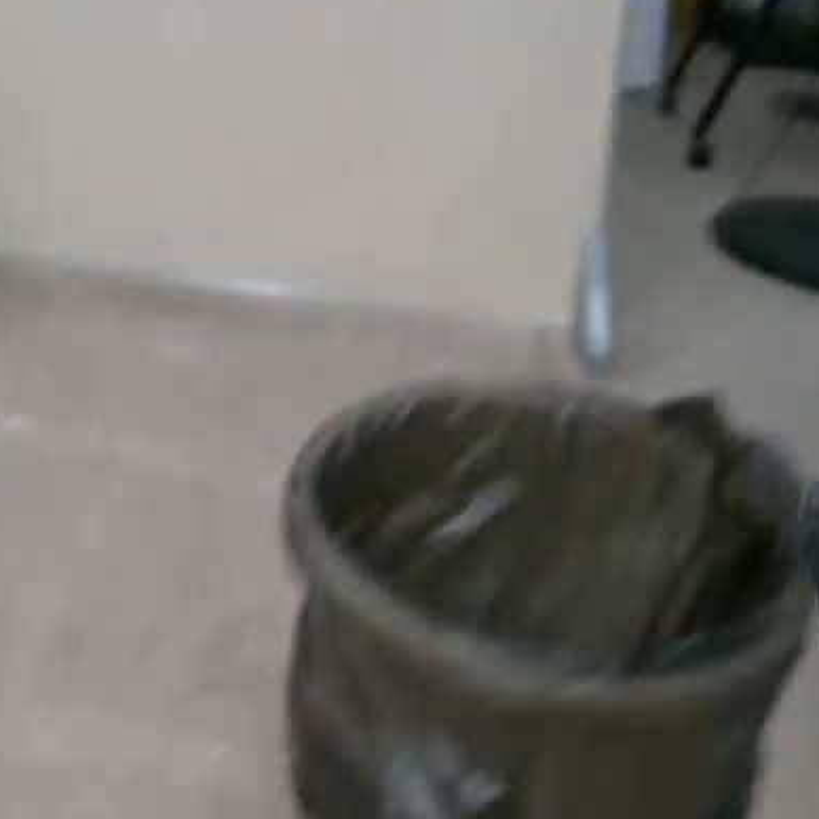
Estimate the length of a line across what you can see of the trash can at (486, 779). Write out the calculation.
Actual span ≈ 20.6 cm
Opposite edges: (294, 779), (752, 779)
Span in pixels = 752 − 294 = 458 px
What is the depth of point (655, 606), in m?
0.582
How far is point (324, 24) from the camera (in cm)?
137.4
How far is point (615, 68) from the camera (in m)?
1.348
